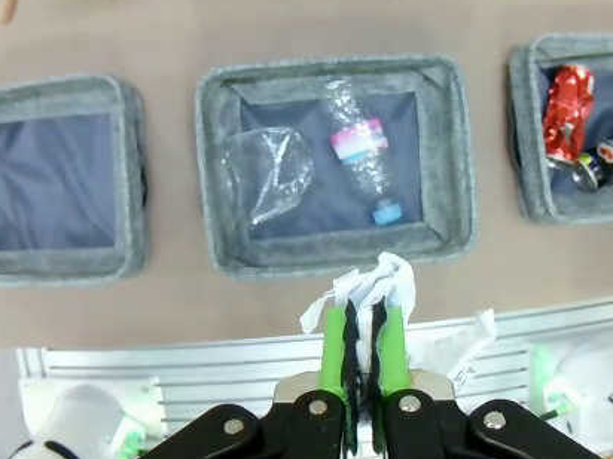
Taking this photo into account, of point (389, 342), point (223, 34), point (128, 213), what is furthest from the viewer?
point (223, 34)

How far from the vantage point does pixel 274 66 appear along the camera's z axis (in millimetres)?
533

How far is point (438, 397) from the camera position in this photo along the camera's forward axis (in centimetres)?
11.6

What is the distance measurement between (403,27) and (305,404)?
1.925 ft

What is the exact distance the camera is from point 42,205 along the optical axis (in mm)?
618

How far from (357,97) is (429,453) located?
0.554 meters

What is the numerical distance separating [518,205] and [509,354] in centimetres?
29.2

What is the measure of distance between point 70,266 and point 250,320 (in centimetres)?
23.0

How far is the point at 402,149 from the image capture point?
0.620 m

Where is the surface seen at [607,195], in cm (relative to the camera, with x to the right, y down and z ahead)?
(39.2, -4.1, 62.7)

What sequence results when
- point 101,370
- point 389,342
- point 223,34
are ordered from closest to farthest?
point 389,342
point 223,34
point 101,370

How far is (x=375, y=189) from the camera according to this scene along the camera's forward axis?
1.931 feet

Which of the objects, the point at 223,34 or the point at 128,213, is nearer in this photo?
the point at 128,213

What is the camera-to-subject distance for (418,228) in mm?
627

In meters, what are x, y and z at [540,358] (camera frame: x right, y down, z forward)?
(0.375, 0.213, 0.798)

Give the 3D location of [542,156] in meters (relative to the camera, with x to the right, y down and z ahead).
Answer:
(0.260, -0.079, 0.553)

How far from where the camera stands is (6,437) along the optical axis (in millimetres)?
1582

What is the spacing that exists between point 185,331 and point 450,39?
0.483 meters

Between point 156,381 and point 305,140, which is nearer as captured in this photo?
point 305,140

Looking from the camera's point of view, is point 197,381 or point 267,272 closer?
point 267,272

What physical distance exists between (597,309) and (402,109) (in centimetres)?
49.9

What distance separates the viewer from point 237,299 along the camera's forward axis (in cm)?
63.9

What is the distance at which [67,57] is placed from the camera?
0.606 meters
